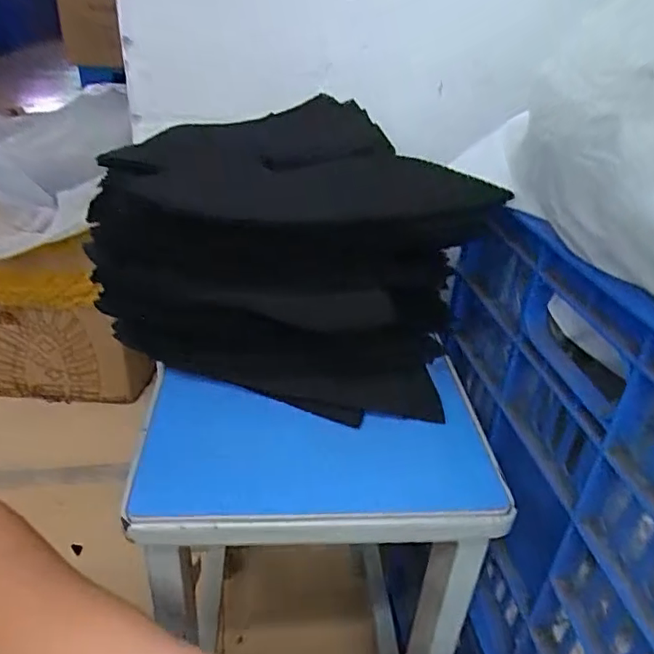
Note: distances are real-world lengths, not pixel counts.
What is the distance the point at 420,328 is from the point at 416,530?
13.6cm

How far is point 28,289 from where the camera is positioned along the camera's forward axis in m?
0.868

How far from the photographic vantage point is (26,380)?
38.70 inches

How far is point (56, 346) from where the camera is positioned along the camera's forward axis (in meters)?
0.938

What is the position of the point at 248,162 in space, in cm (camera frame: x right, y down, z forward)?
(-5.0, -10.6, 36.2)

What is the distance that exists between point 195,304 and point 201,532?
138 mm

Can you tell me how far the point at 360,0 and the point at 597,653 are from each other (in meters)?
0.392

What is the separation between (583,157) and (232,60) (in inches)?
12.68

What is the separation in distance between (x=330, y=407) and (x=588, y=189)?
0.221 meters

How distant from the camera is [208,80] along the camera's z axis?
1.747 feet

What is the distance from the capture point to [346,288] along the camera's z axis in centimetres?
36.5

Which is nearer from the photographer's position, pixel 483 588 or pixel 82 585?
pixel 82 585

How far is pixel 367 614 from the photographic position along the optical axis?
706 mm

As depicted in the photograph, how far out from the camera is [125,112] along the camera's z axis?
1031mm

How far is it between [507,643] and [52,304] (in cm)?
78.6

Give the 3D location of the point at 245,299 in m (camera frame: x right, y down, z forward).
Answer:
(-0.052, -0.018, 0.354)

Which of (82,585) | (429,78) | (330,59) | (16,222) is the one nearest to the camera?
(82,585)

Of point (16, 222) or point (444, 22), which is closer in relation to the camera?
point (444, 22)

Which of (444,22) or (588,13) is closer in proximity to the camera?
(444,22)

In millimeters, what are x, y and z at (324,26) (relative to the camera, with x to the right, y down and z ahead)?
(-2, -195, 364)

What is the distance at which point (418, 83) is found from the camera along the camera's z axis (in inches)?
20.73

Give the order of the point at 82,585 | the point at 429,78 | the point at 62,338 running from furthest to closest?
the point at 62,338 → the point at 429,78 → the point at 82,585

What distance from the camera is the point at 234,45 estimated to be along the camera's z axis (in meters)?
0.426
